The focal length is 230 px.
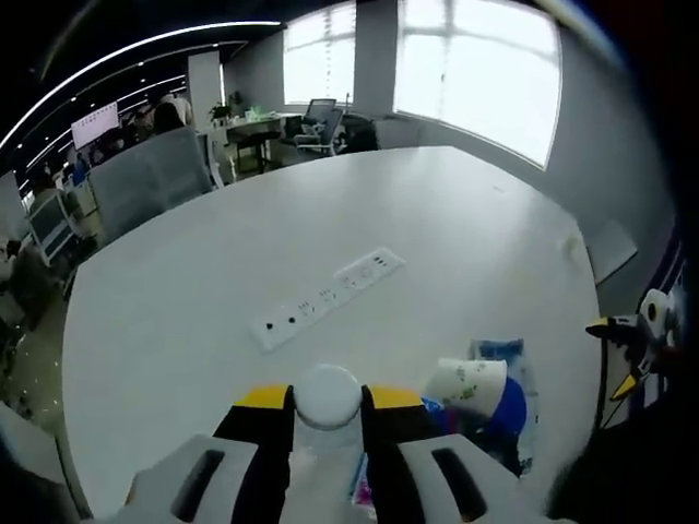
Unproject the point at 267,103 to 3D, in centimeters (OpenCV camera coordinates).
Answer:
(-140.1, -328.0, 330.5)

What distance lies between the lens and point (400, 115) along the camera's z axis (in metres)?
1.915

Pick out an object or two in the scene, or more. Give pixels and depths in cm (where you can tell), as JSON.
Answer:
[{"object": "round white table", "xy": [218, 272], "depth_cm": 41.8}, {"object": "white power strip", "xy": [327, 297], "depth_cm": 37.4}, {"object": "white cap", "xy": [327, 395], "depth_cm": 9.1}, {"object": "cup", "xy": [466, 382]}]

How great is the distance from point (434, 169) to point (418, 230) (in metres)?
0.460

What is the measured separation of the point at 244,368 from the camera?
290 mm

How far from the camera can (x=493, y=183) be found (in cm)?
74.7

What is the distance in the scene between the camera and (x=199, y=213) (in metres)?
0.590

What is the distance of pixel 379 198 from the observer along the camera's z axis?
59.5 centimetres

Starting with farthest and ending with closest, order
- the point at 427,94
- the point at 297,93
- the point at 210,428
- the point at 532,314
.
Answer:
the point at 297,93, the point at 427,94, the point at 532,314, the point at 210,428

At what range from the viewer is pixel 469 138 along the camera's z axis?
1.537 meters

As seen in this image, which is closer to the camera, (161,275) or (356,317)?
(356,317)

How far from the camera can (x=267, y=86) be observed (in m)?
3.052

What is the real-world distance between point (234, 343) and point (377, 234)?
351 mm

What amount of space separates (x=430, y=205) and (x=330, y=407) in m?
0.600

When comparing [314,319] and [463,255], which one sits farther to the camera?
[463,255]

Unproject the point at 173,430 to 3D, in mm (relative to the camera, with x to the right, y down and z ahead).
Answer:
(-243, 224, 210)

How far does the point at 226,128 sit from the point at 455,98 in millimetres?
2564

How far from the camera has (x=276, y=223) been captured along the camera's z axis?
1.713ft
